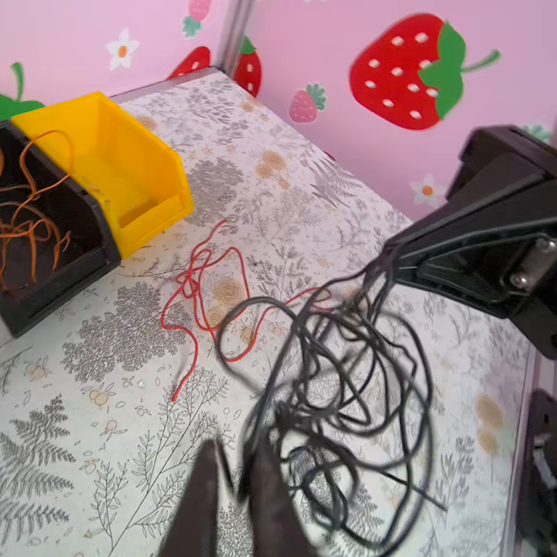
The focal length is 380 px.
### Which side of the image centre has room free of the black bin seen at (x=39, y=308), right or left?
right

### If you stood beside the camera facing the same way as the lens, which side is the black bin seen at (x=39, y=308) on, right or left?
left

